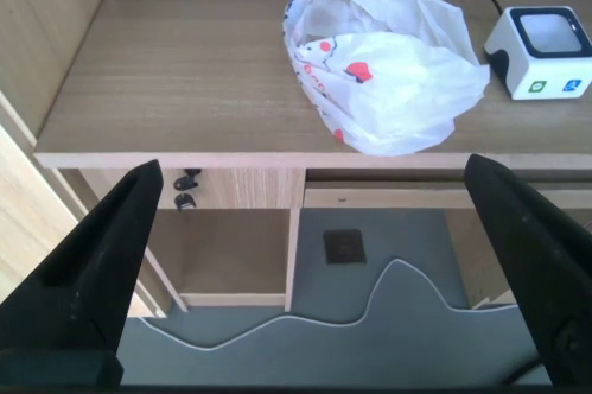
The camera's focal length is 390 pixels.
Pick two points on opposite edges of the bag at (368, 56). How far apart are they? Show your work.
Actual size ≈ 24.2 cm
Edges: (286, 8), (463, 111)
Size in pixels = √((463 - 286)² + (111 - 8)²) = 205 px
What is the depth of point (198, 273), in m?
0.94
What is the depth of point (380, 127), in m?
0.40
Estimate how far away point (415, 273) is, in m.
1.07
